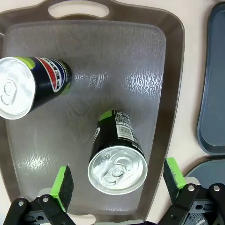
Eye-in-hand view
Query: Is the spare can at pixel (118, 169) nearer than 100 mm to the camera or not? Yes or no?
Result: no
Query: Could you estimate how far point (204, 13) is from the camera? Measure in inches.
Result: 8.0 in
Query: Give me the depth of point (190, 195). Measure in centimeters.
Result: 8.4 cm
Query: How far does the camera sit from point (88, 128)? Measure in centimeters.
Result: 25.4 cm
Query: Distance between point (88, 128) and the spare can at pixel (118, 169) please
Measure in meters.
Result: 0.125 m
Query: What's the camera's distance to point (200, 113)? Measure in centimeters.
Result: 24.1 cm
